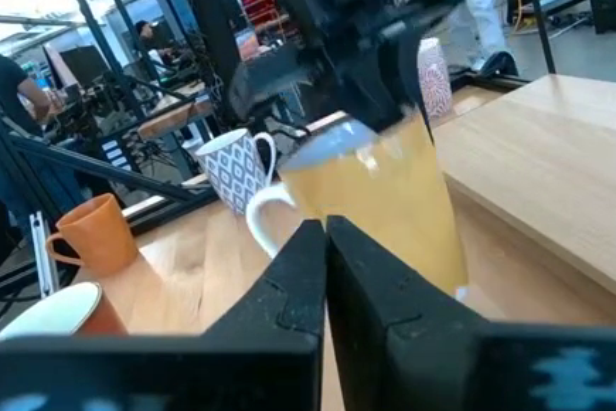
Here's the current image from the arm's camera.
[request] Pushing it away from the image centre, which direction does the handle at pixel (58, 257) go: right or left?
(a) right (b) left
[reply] b
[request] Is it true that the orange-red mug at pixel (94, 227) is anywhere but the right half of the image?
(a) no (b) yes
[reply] b
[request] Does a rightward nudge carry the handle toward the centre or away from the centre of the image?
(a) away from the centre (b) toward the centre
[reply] b
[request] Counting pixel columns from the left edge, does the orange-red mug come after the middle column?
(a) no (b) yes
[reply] a
